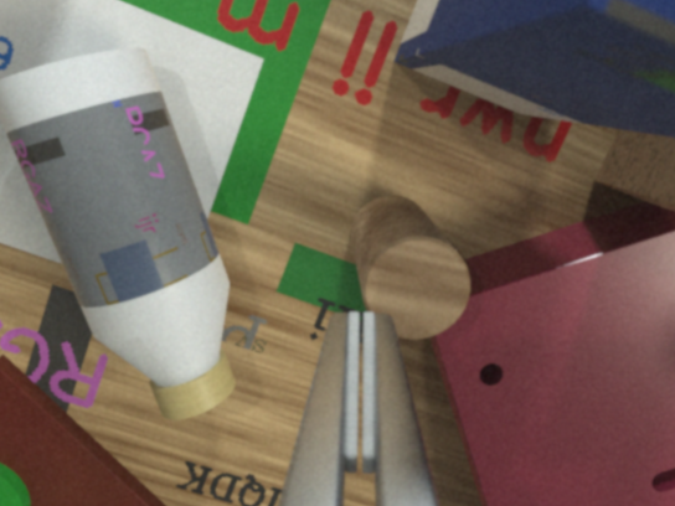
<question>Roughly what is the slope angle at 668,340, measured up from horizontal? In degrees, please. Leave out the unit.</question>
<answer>0</answer>
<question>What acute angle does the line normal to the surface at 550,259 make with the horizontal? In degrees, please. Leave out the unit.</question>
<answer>0</answer>
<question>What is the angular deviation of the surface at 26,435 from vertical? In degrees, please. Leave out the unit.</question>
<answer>90</answer>
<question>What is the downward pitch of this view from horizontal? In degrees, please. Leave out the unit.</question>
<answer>73</answer>
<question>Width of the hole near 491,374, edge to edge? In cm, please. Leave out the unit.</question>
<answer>1</answer>
